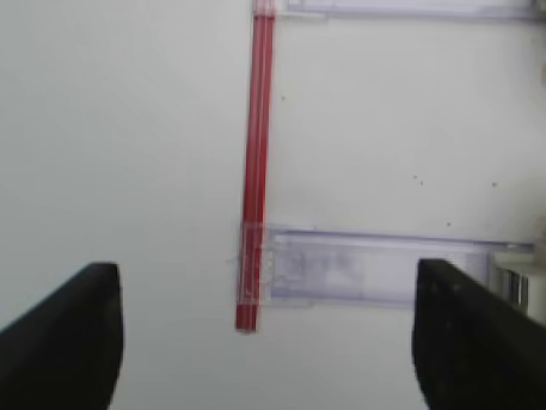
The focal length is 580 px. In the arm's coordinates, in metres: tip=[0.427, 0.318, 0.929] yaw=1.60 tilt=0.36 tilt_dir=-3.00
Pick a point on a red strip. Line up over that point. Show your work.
Red strip: at (256, 167)
Spot straight below the gripper: (277, 216)
Gap right in the image ~ -0.010 m
Gap up in the image ~ 0.023 m
Image right, in the arm's axes = (cos(yaw), sin(yaw)) = (cos(1.60), sin(1.60)) = (-0.029, 1.000)
Image up, in the arm's axes = (-sin(yaw), cos(yaw)) = (-1.000, -0.029)
Move = gap right * image right + gap up * image up = -0.010 * (-0.029, 1.000) + 0.023 * (-1.000, -0.029) = (-0.023, -0.011) m
Goal = tip + move = (0.427, 0.318) + (-0.023, -0.011) = (0.404, 0.307) m
Distance to move = sqrt((-0.023)**2 + (-0.011)**2) = 0.025 m
Lined up before moving (within 0.02 m)? 0.025 >= 0.02, so no
